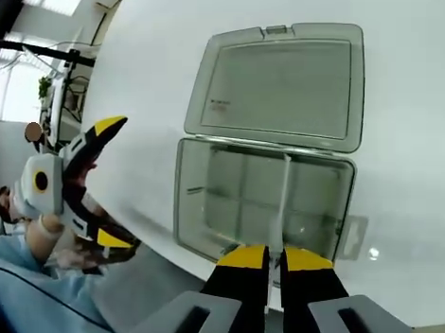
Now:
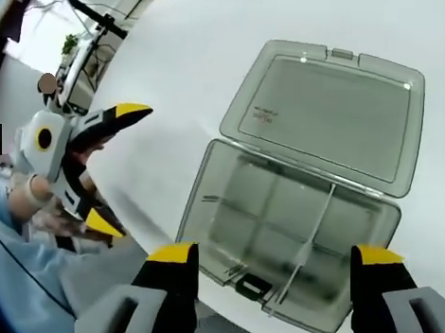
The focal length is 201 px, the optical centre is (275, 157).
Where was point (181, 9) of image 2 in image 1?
[136, 25]
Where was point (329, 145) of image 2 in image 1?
[279, 117]
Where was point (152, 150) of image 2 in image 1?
[141, 161]
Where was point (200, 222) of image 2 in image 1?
[191, 213]
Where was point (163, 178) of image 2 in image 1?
[155, 183]
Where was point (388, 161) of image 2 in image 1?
[338, 119]
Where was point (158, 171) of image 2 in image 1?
[150, 178]
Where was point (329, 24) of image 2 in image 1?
[267, 2]
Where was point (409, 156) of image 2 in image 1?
[358, 110]
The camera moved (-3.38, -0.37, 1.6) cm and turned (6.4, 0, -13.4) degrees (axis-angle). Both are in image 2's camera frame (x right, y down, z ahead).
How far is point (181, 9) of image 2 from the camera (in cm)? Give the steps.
In image 1: (136, 25)
Lens distortion: too large to triangulate
Estimated depth ~ 34.4 cm
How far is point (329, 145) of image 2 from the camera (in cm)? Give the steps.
In image 1: (279, 117)
Lens distortion: small
Corrected for the turn = (279, 117) rotated by (-6.4, 0, 13.4) degrees = (285, 142)
Disparity in x = 285 - 329 = -44 px
Pixels from centre = 285 - 275 = 10 px
Depth = (focal length * move right - pixels from centre * move ahead) / disparity = (201 * (-3.38) - 10 * 1.6) / (-44) = (-679.38 - 16) / (-44) = -695.38 / (-44) = 15.8 cm
